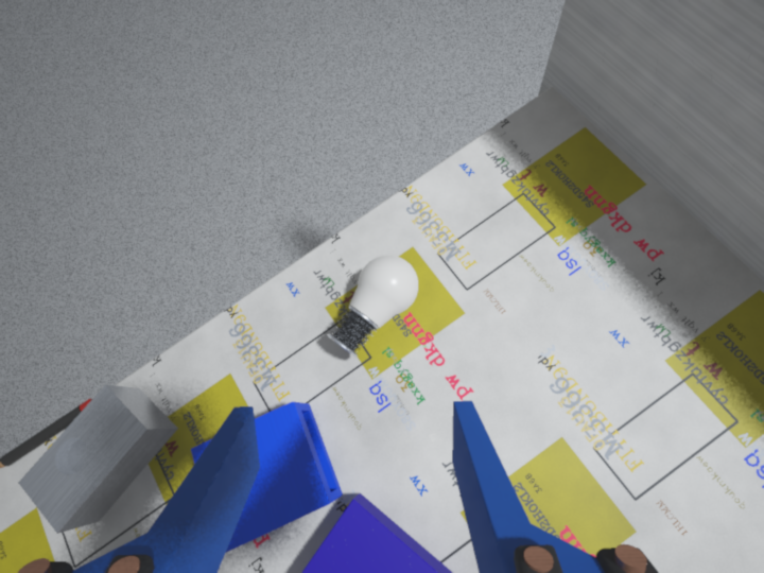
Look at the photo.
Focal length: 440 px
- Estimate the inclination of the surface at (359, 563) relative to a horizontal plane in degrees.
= 0
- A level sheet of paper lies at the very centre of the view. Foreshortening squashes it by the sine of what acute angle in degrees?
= 71
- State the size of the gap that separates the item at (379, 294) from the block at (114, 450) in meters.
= 0.130
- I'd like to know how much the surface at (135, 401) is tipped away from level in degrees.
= 90
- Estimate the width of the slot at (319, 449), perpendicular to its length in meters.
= 0.018
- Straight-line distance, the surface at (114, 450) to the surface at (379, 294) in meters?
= 0.199
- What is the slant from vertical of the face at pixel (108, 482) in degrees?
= 1
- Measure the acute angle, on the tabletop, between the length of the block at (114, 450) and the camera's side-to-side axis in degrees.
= 51
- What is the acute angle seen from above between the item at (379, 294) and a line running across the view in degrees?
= 53
